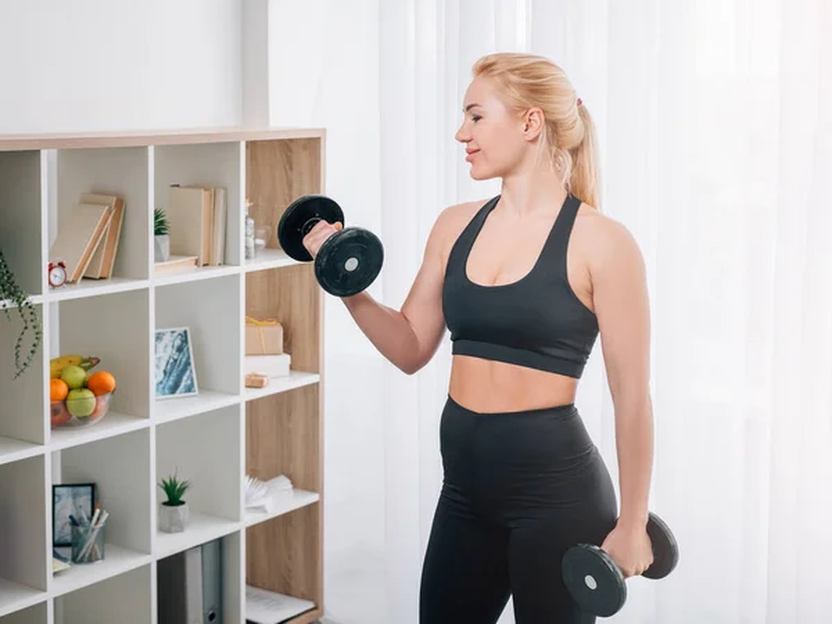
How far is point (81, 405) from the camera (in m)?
2.94
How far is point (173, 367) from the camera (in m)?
3.32
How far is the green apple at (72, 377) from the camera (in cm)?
295.7
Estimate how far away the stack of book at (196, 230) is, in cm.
325.4
